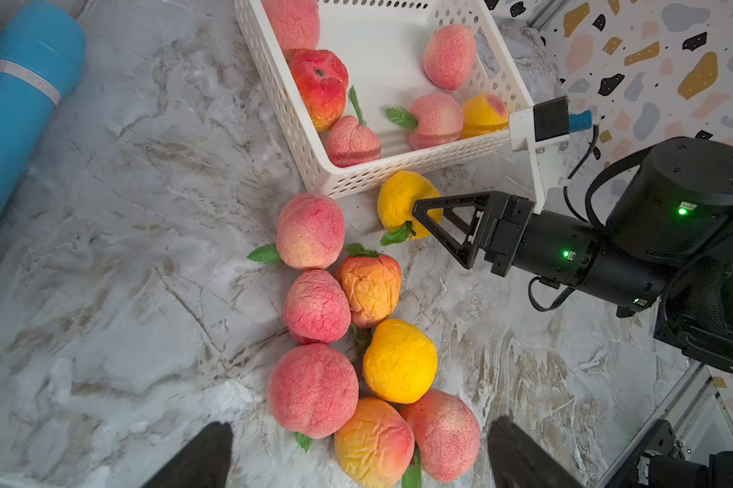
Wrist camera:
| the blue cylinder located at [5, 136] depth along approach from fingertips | 170 millimetres |
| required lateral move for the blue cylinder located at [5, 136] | Left |
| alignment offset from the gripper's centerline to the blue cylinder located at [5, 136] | Left by 254 millimetres; up by 67 millimetres |
